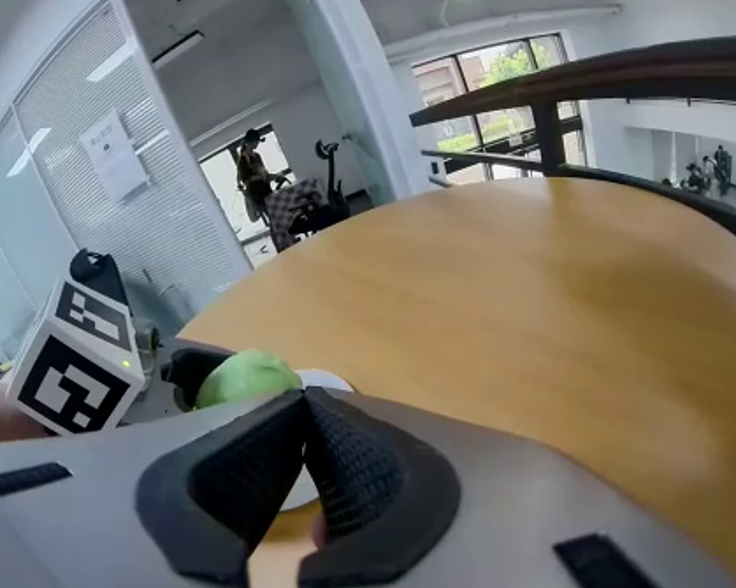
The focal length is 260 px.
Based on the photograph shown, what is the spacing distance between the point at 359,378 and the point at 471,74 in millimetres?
5524

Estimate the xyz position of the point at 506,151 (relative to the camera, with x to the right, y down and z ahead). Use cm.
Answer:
(263.6, -247.6, 432.9)

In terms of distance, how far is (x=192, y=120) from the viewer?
282.8cm

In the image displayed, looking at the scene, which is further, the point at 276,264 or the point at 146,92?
the point at 146,92

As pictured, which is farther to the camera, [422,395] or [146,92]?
[146,92]

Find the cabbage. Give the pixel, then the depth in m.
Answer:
(245, 378), 0.196 m

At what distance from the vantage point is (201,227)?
47.77 inches

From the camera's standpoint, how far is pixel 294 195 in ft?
8.511

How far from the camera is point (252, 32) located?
7.813ft

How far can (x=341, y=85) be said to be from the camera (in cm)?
123.3

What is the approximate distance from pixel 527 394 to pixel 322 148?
236.8cm

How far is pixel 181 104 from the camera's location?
104.05 inches

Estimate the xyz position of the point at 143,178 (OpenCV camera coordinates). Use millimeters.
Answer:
(-1189, -607, 1011)

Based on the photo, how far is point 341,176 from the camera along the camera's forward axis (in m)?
3.859

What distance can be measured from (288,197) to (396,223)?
2310 mm

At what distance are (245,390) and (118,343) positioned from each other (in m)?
0.102

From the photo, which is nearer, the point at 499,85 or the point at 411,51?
the point at 499,85

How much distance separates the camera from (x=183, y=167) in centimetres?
103.7
